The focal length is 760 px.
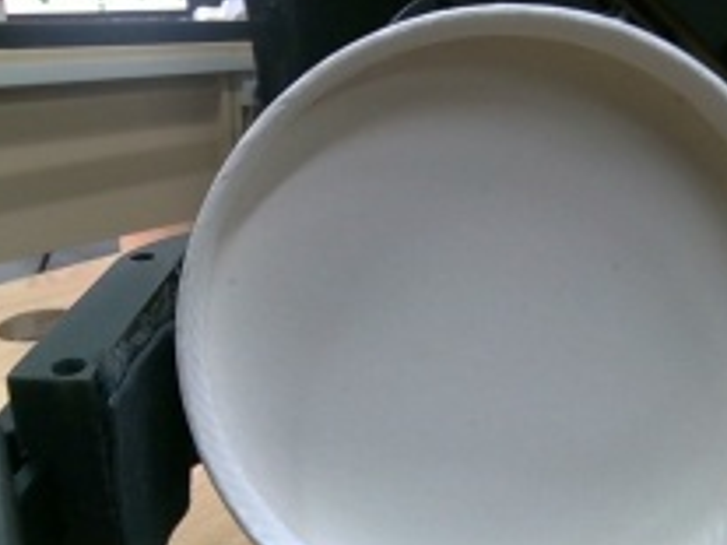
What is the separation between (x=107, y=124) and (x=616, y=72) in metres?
1.70

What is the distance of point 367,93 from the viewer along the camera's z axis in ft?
0.29

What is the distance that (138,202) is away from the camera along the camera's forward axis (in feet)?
5.78

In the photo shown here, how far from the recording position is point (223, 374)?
8.6cm

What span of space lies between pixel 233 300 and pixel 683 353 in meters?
0.05

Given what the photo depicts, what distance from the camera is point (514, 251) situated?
86mm

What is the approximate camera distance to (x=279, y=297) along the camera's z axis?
0.09 m

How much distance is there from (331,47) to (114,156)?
551 millimetres

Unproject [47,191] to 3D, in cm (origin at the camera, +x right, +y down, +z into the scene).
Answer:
(-65.2, -16.7, 159.6)

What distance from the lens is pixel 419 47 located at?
3.39 inches

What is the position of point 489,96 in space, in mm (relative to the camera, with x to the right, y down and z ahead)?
(15, -20, 86)

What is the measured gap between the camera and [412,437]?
85 mm

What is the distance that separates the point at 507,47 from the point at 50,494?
6.7cm

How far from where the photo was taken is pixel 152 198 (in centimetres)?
178.4

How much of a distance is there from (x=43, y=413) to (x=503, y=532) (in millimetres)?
49

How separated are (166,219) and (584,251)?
1.81 metres

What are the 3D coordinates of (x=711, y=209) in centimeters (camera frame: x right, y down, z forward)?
(3.8, -0.7, 8.2)

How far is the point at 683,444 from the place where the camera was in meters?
0.08
